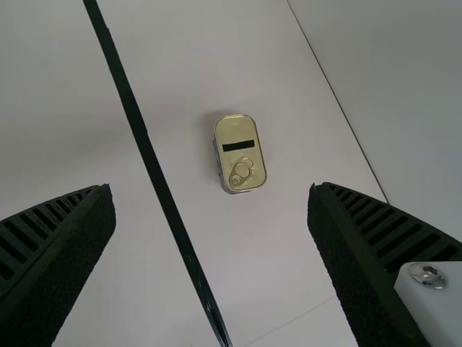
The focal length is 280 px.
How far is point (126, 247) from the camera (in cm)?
36.1
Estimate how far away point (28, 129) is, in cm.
37.2
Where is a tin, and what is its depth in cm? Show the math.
Pixel: (236, 136)
Edge pixels: (233, 115), (245, 191)
Apparent span = √((245 − 233)² + (191 − 115)²) = 77 px
True span ≈ 10.2 cm
Depth = focal length × true span ÷ apparent span = 280 × 10.2 ÷ 77 = 37.1 cm
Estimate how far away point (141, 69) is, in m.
0.418
